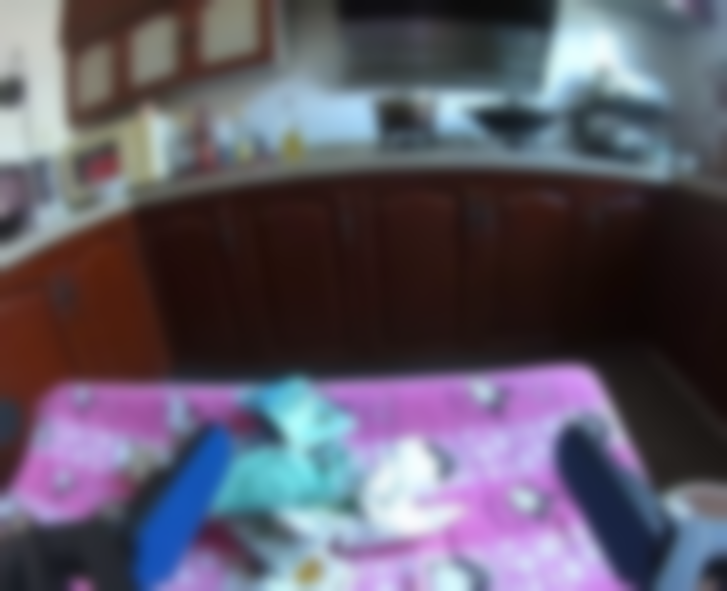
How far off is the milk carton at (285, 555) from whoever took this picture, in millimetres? Around 261 mm.
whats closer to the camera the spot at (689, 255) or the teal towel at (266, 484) The teal towel at (266, 484).
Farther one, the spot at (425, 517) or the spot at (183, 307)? The spot at (183, 307).
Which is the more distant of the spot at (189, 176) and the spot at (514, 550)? The spot at (189, 176).
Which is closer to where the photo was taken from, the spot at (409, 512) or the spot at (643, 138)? The spot at (409, 512).
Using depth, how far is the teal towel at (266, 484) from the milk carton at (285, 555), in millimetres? Around 66 mm.
